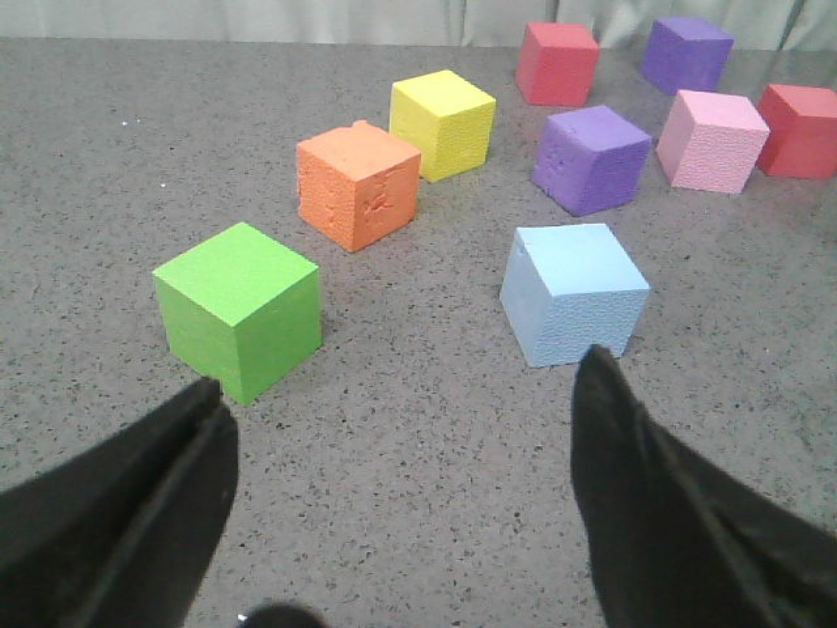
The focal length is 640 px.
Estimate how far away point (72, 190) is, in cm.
47.6
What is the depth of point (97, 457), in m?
0.079
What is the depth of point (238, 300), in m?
0.318
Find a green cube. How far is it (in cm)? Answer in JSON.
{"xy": [239, 295], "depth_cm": 32.1}
